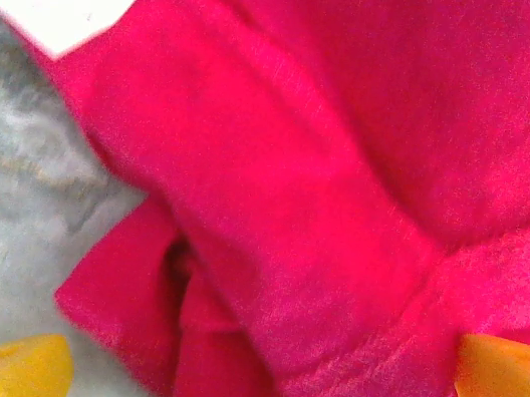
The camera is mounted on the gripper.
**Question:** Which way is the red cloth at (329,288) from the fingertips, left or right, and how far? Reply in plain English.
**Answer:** Centering the tool tip on the red cloth at (329,288) calls for a sideways translation of 1.5 cm right.

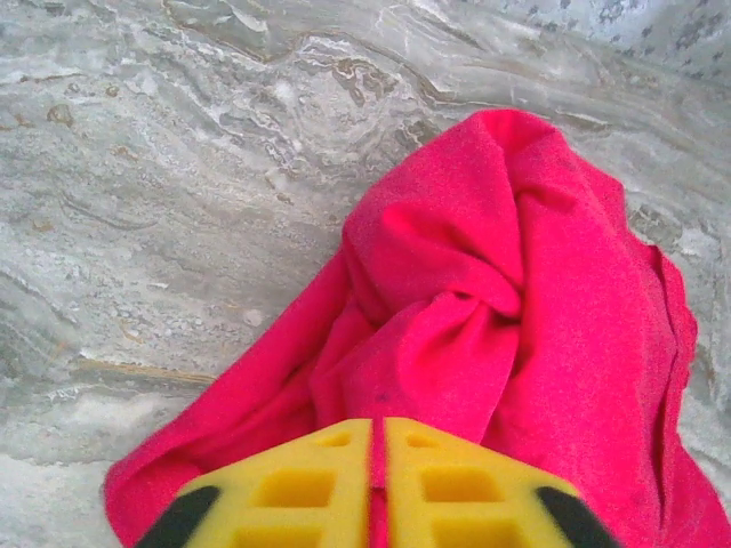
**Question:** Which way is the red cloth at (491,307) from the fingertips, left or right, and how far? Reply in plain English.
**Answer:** Centering the tool tip on the red cloth at (491,307) calls for a sideways translation of 4.7 cm right.

